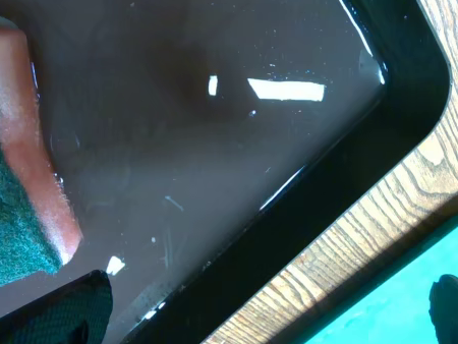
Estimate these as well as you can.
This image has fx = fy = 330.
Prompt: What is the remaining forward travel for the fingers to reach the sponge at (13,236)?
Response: 30 mm

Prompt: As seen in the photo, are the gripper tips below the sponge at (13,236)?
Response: yes

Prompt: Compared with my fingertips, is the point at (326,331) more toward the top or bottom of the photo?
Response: bottom

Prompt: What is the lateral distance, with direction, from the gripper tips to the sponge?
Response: left 97 mm

